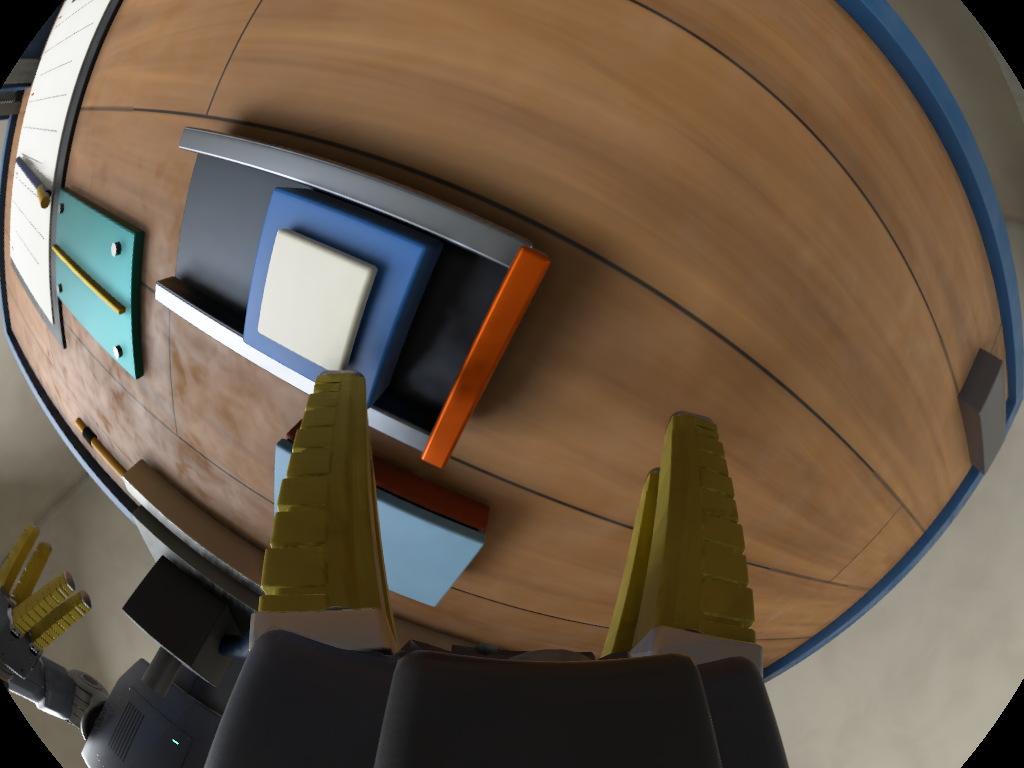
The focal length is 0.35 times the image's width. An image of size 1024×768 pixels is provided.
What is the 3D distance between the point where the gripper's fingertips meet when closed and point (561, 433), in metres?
0.061

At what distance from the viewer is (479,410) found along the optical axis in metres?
0.197

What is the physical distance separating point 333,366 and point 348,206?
7.1 cm

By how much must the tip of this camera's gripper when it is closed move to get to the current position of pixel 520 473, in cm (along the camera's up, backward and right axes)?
(-3.3, -6.8, 0.4)

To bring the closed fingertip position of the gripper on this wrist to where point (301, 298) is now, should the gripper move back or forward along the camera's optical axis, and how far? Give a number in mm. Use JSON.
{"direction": "back", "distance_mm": 19}

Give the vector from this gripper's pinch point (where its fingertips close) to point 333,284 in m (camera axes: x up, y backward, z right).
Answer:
(0.061, 0.022, -0.071)

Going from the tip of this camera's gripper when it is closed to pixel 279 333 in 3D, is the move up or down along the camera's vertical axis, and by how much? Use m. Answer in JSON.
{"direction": "up", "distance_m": 0.044}

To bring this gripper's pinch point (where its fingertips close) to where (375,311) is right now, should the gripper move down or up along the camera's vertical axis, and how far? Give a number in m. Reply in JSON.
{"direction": "up", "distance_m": 0.051}

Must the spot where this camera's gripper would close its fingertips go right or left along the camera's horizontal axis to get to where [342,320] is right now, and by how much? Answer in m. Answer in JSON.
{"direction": "left", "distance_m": 0.069}

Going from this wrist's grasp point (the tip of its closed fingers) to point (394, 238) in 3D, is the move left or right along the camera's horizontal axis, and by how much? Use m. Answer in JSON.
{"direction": "left", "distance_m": 0.046}

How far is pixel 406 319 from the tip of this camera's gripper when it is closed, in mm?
69

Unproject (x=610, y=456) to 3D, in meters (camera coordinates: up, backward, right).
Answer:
(-0.043, -0.205, 0.059)

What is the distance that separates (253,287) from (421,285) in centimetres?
8.3

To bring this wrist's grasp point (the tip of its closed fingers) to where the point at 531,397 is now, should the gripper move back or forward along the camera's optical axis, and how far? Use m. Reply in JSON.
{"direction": "forward", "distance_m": 0.046}

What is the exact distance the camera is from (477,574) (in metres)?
0.263

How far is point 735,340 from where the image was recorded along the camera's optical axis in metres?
0.169

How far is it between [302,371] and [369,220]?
77 millimetres

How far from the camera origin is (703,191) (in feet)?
0.455

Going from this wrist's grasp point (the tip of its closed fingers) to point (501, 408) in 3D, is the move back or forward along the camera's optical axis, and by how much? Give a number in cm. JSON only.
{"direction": "forward", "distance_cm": 5.0}

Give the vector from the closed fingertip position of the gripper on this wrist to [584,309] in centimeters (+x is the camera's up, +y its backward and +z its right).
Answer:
(5.8, -2.4, 3.4)
